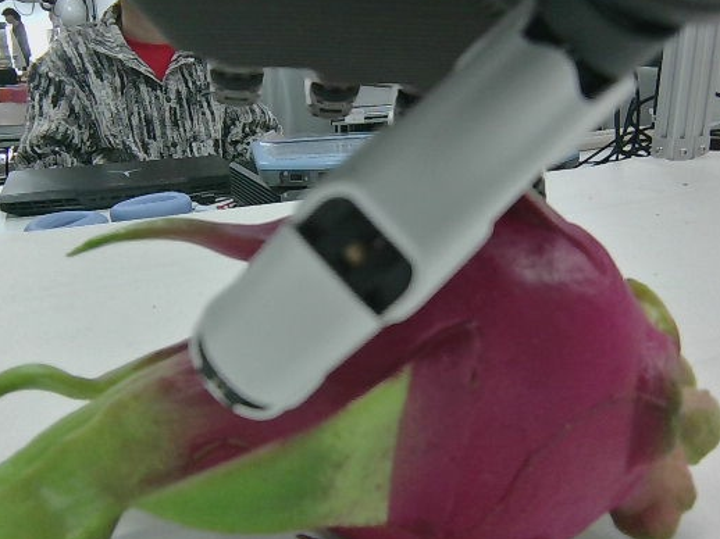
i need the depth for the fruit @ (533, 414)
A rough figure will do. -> about 13 centimeters
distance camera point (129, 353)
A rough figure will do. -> about 31 centimeters
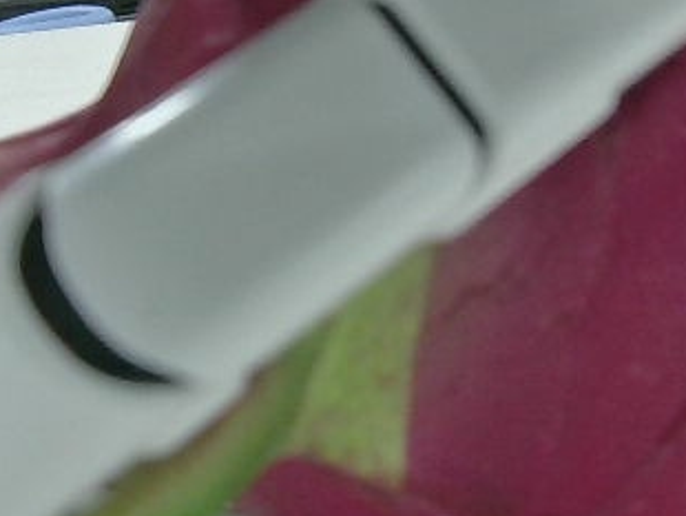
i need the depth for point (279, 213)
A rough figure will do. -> about 6 centimeters
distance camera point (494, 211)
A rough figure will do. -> about 9 centimeters
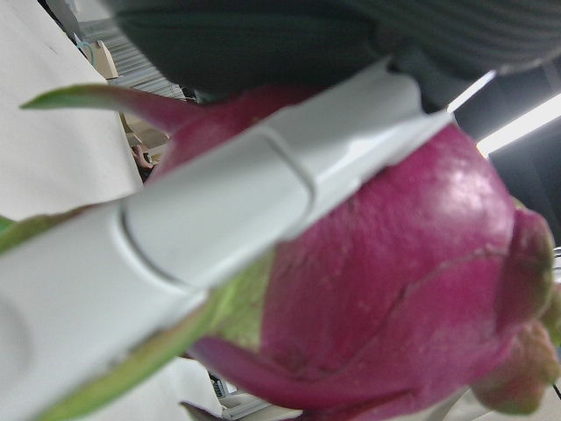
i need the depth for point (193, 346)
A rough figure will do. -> about 9 centimeters
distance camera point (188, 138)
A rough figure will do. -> about 9 centimeters
